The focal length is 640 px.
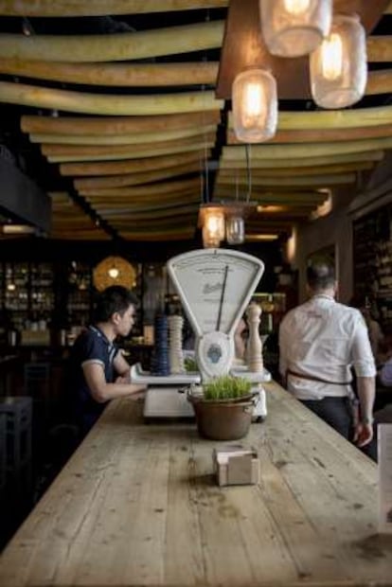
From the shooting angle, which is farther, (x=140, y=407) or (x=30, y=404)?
(x=30, y=404)

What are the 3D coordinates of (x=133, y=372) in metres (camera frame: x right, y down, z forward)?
(-0.27, 0.34, 2.76)

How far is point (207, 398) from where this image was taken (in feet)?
7.09

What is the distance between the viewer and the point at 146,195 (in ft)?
24.8

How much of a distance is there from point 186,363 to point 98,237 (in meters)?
10.2

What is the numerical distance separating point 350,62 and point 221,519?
1.25 metres

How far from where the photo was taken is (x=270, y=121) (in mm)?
2275

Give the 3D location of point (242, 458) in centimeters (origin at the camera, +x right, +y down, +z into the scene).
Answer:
(13, 45, 173)

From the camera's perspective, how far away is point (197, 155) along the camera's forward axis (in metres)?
6.17

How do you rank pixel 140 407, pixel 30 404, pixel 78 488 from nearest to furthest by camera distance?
pixel 78 488, pixel 140 407, pixel 30 404

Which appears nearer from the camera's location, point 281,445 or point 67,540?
point 67,540

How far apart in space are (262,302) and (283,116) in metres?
7.59

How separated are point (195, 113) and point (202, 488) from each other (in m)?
3.71

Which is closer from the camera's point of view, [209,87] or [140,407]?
[140,407]

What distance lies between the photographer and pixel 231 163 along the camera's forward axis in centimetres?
620

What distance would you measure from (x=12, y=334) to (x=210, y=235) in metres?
7.21

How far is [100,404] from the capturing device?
3.46m

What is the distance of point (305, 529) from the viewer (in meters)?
1.39

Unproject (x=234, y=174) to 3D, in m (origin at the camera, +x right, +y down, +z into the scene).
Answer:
(0.41, -1.26, 6.76)

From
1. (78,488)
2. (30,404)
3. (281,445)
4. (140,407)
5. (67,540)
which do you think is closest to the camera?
(67,540)

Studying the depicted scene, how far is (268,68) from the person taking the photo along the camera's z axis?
2105mm

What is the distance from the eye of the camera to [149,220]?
9891 mm

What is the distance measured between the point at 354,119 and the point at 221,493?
3.83 metres
